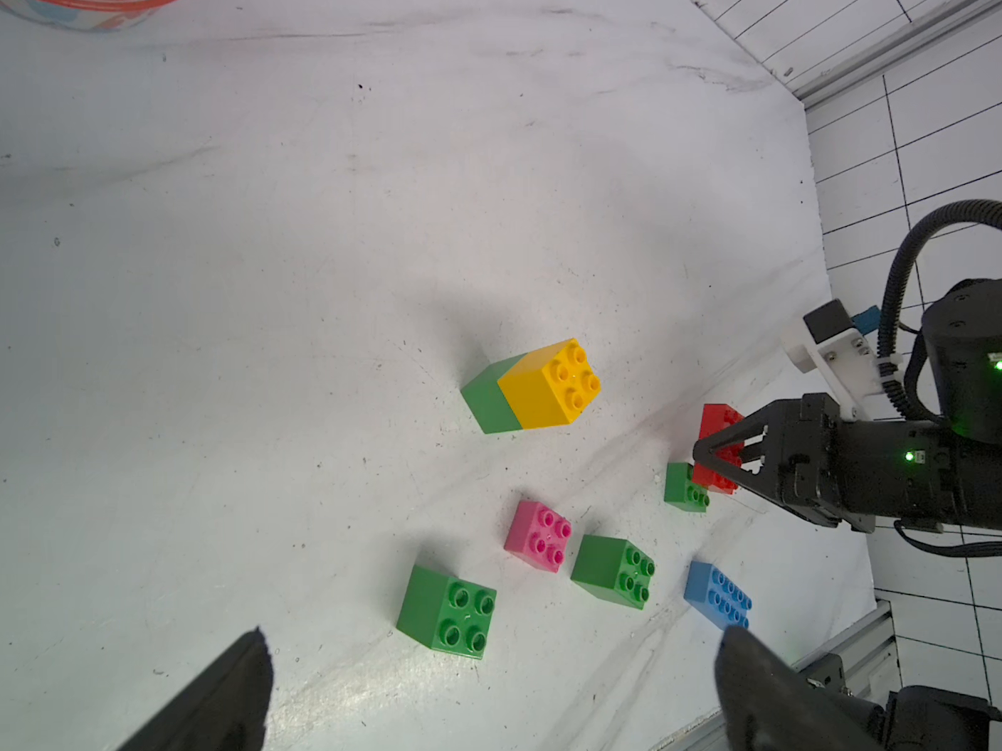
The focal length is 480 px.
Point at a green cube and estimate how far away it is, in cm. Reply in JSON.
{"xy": [447, 607], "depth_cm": 23.2}
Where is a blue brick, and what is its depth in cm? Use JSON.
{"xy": [709, 592], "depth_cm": 38.8}
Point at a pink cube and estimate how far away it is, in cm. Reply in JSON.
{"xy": [538, 536], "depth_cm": 29.0}
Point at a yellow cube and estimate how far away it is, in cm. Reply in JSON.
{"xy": [552, 385], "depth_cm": 24.1}
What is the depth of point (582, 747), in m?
0.316
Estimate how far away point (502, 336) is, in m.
0.327
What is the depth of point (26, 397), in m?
0.184
